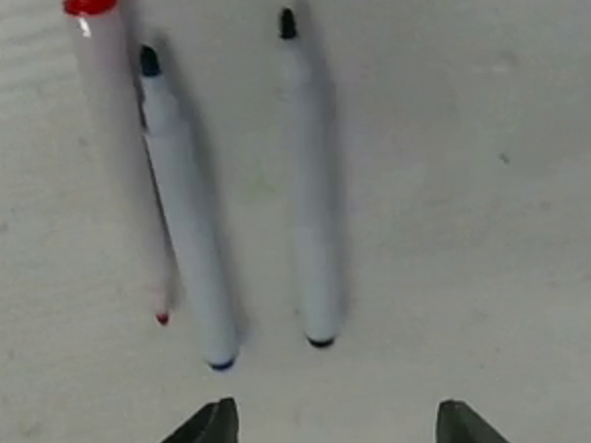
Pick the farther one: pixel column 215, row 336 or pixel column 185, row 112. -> pixel column 215, row 336
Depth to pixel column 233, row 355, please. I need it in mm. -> 212 mm
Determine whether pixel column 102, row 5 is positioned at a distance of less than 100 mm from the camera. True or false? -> false
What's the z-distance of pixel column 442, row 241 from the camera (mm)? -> 188 mm
